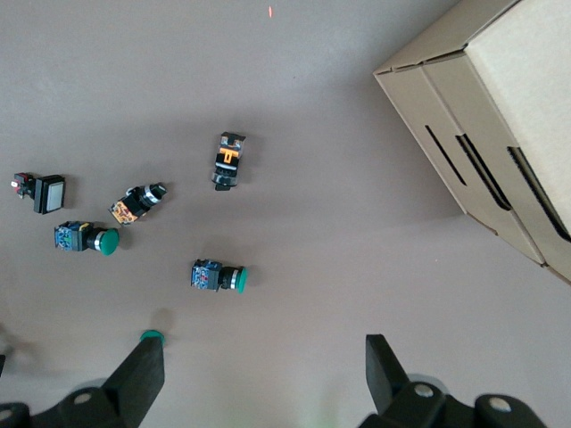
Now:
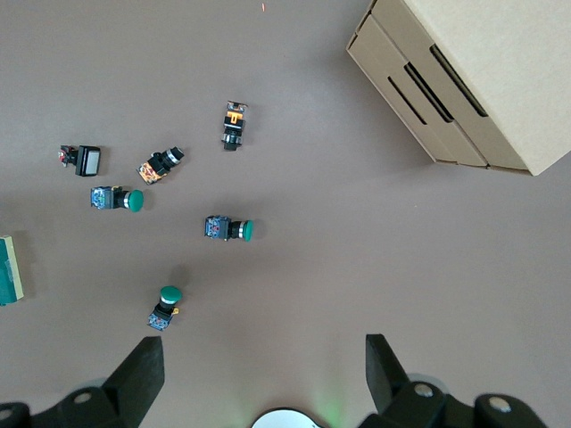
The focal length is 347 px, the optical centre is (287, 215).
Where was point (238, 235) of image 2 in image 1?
[230, 286]
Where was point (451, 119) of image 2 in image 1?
[509, 207]
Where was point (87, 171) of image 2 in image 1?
[49, 207]
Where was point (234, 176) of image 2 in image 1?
[226, 218]
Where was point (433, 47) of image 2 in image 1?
[514, 149]
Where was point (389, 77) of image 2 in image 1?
[427, 126]
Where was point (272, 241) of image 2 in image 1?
[269, 289]
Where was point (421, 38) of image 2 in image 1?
[498, 131]
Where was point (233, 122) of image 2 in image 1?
[227, 161]
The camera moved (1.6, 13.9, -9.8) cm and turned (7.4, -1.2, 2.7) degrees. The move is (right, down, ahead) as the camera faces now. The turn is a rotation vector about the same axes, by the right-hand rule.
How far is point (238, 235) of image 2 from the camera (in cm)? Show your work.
Same point in image 1: (230, 286)
Lens distortion: small
Without the rotation = (230, 286) rotated by (-7.4, 1.2, -2.7) degrees = (240, 336)
Shift in y = 336 - 235 = 101 px
Pixels from centre = 336 - 215 = 121 px
Depth = (focal length * move down - pixels from centre * move ahead) / shift = (347 * 13.9 - 121 * (-9.8)) / 101 = (4823.3 - (-1185.8)) / 101 = 6009.1 / 101 = 59.5 cm
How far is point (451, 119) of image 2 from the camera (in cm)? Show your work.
Same point in image 1: (509, 207)
Lens distortion: small
Without the rotation = (509, 207) rotated by (-7.4, 1.2, -2.7) degrees = (521, 241)
Shift in y = 241 - 119 = 122 px
Pixels from centre = 241 - 215 = 26 px
Depth = (focal length * move down - pixels from centre * move ahead) / shift = (347 * 13.9 - 26 * (-9.8)) / 122 = (4823.3 - (-254.8)) / 122 = 5078.1 / 122 = 41.6 cm
